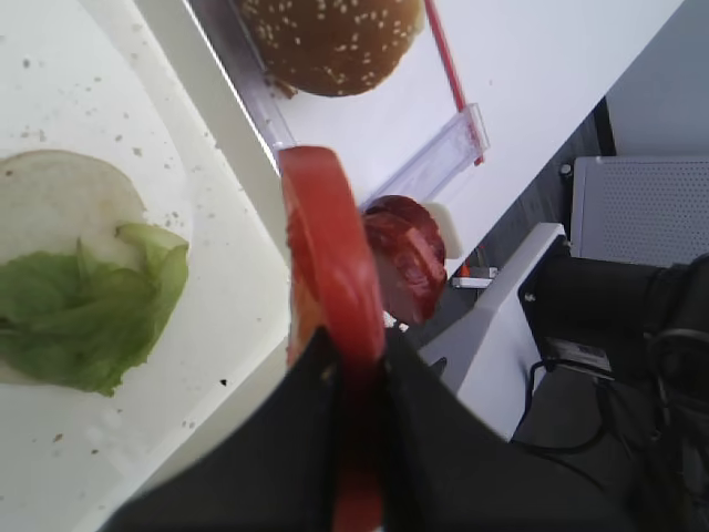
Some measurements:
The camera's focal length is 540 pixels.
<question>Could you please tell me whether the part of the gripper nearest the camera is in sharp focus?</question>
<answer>No, it's blurry</answer>
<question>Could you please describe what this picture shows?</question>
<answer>A red gripper finger reaches over a white work surface with a sesame bun, red slices that look like tomato, and green lettuce on a pale round piece, with dark equipment and cables at the right.</answer>
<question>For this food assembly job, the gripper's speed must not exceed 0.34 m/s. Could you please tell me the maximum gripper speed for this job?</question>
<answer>The maximum gripper speed is 0.34 m/s.</answer>
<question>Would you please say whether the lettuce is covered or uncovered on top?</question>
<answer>Uncovered</answer>
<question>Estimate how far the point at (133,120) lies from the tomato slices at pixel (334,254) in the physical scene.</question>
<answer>approx 16.8 cm</answer>
